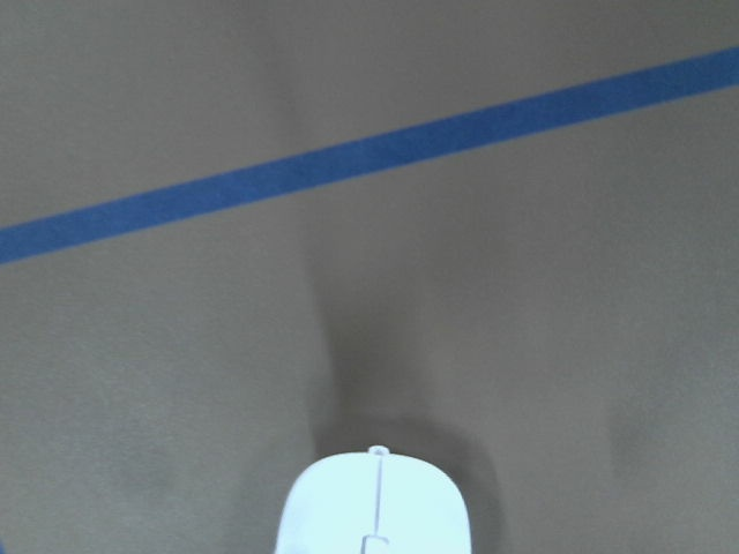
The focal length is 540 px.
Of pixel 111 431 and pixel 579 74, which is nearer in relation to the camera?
pixel 579 74

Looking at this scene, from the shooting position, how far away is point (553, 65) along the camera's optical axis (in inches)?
5.86

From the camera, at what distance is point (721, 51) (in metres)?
0.148

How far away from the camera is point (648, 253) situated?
15.9 cm

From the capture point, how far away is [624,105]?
5.96 inches

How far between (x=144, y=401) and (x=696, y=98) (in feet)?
0.617

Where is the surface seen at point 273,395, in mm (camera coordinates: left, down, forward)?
(30, 37, 169)

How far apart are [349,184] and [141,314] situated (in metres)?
0.075

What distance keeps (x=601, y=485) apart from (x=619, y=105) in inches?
4.67

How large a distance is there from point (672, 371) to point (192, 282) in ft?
0.495

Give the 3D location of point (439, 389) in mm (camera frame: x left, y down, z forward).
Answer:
(-22, 35, 168)

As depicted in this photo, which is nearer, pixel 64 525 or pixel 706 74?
pixel 706 74

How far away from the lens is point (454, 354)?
166mm

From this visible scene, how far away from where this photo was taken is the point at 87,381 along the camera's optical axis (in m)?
0.169

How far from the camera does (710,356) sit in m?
0.166

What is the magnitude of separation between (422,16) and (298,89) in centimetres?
3.9

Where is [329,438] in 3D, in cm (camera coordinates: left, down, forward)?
(1.3, 5.1, 17.2)

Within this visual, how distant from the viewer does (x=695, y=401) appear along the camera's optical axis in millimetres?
170

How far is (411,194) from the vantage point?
0.512 ft

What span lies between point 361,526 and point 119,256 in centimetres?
10.6
